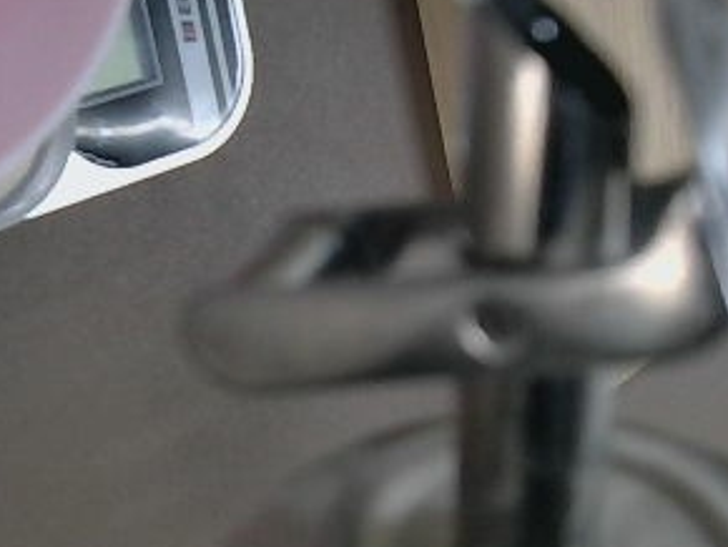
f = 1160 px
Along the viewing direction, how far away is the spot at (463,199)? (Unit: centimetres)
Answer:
12.3 cm
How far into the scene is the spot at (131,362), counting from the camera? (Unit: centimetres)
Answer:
27.4 cm
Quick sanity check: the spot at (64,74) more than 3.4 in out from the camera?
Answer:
yes
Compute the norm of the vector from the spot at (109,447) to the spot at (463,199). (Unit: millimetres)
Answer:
172 mm
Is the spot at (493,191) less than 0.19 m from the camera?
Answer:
yes
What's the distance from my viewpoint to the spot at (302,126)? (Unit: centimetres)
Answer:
29.8 cm
